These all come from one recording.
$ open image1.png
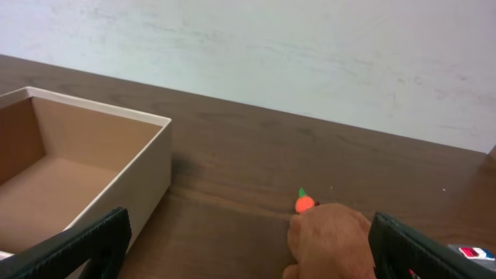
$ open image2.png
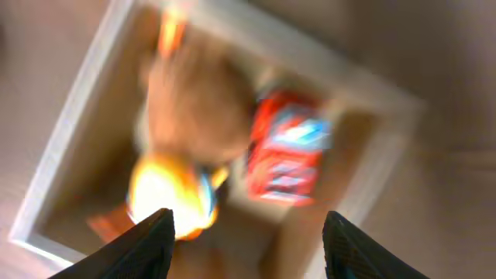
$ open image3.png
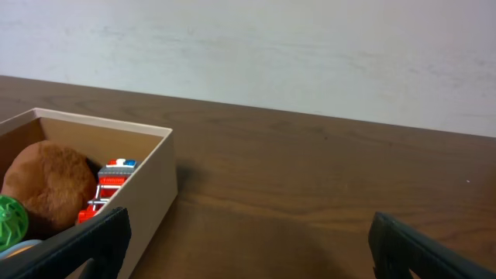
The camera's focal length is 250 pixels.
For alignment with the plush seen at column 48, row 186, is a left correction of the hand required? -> yes
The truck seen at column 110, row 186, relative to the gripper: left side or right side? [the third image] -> The truck seen at column 110, row 186? left.
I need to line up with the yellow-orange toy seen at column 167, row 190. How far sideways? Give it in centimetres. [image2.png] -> Around 5.8 cm left.
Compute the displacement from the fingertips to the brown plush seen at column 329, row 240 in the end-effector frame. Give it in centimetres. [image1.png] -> That's 7.3 cm right, 10.1 cm down and 9.1 cm forward.
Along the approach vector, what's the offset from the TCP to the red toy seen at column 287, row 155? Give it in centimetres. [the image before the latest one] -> It's 9.4 cm.
